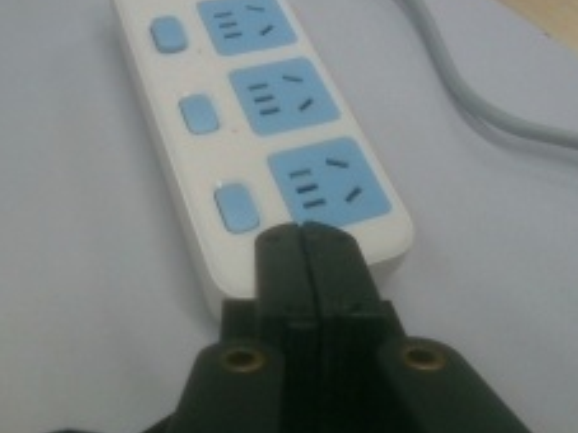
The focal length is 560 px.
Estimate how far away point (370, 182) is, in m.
0.192
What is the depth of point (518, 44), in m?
0.283
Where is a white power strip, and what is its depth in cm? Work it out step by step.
Pixel: (266, 151)
Endpoints: (160, 151), (336, 92)
Size in pixels = sqrt((336 - 160)^2 + (151 - 92)^2) = 186 px
Physical size ≈ 7.1 cm
Depth = focal length * physical size / size in pixels = 560 * 7.1 / 186 = 21.4 cm
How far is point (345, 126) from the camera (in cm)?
20.4
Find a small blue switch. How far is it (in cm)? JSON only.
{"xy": [166, 31], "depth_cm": 22.0}
